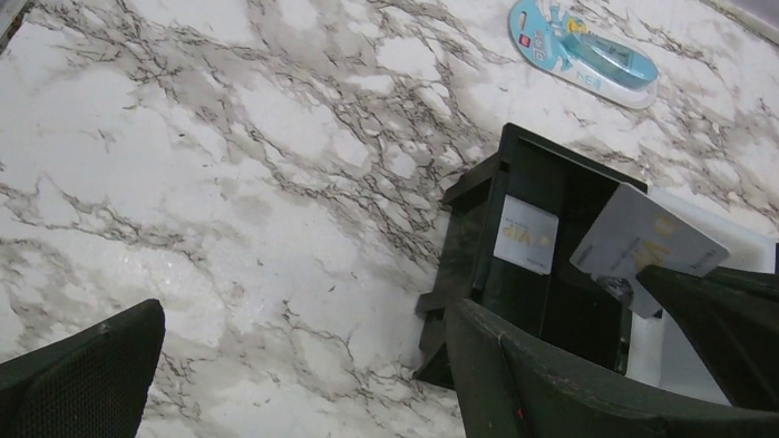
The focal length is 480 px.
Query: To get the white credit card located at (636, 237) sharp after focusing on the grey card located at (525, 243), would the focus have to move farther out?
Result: no
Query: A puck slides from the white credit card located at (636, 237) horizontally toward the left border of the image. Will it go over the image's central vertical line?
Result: yes
